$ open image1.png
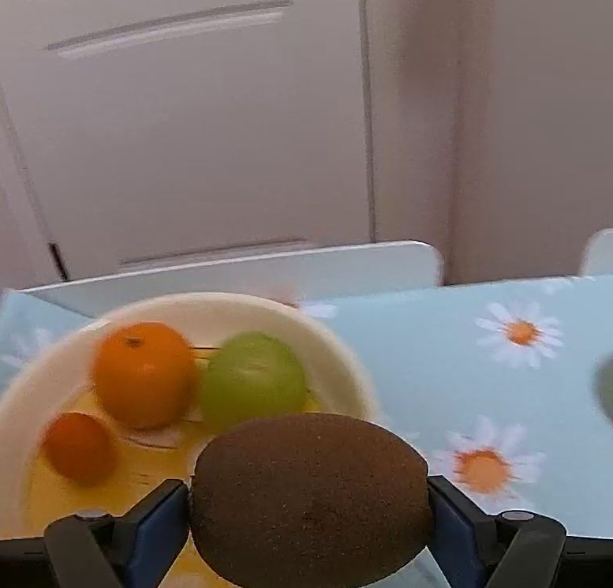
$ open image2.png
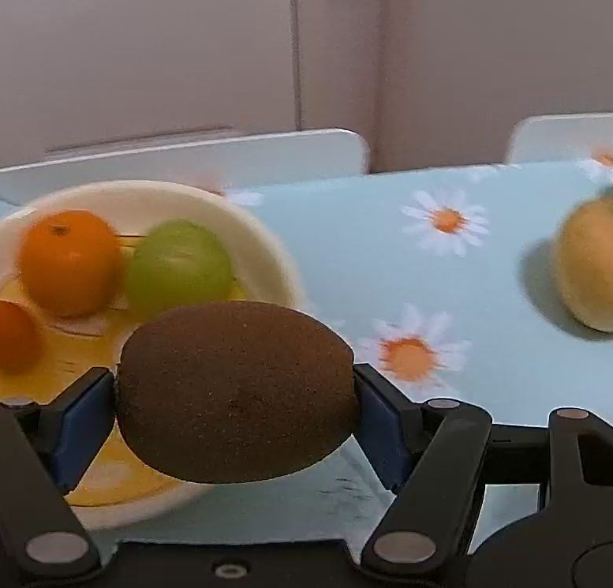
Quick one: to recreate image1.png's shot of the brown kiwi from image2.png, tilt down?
no
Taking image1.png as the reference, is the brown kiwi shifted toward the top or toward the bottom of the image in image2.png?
toward the top
